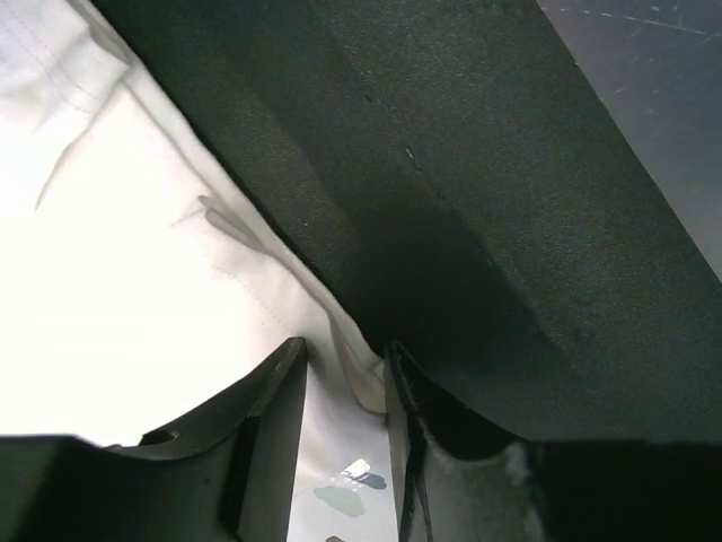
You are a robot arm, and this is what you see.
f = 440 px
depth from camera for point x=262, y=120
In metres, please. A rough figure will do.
0.13 metres.
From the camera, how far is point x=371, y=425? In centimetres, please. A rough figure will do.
15 centimetres.
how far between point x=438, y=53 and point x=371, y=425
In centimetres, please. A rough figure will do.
12 centimetres.
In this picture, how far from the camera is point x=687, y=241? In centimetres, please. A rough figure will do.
12 centimetres.
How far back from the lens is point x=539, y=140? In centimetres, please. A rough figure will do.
12 centimetres.
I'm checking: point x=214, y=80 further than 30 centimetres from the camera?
No.
